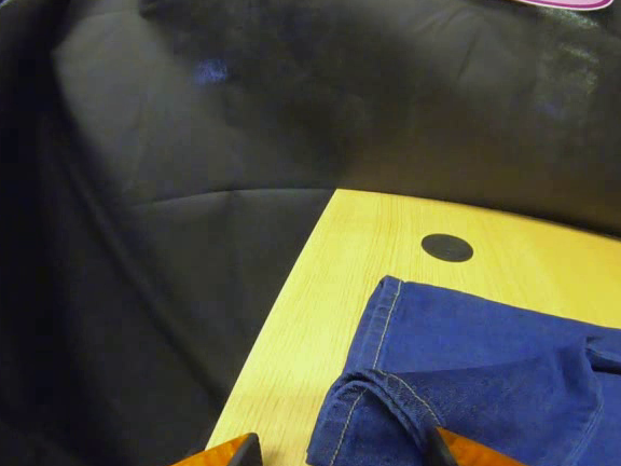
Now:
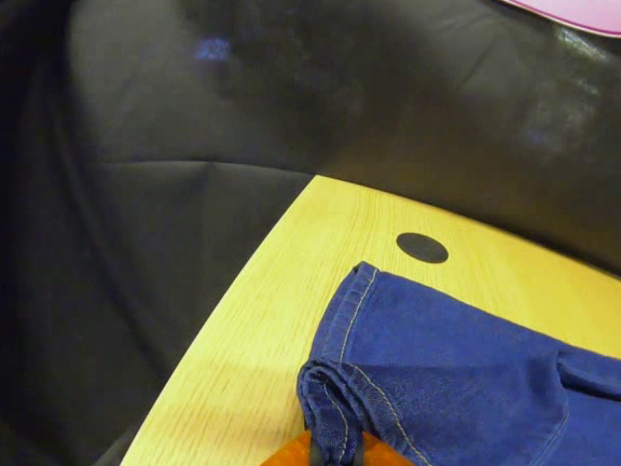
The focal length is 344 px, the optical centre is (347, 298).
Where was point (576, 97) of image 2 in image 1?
[568, 76]
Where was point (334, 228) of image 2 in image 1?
[361, 240]
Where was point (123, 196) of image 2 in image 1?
[155, 233]
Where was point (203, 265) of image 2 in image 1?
[244, 289]
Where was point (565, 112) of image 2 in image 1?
[562, 93]
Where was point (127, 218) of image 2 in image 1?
[163, 253]
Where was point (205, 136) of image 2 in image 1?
[222, 167]
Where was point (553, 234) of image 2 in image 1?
[576, 215]
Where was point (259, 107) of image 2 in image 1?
[267, 133]
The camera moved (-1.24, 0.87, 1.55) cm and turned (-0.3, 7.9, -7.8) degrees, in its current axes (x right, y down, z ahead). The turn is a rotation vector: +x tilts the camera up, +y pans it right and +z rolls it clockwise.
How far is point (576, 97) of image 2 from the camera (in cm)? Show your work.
In image 1: (568, 76)
Lens distortion: too large to triangulate
Depth by eye ~ 27.5 cm
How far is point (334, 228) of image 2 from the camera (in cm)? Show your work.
In image 1: (361, 240)
Lens distortion: too large to triangulate
Depth by eye ~ 34.1 cm
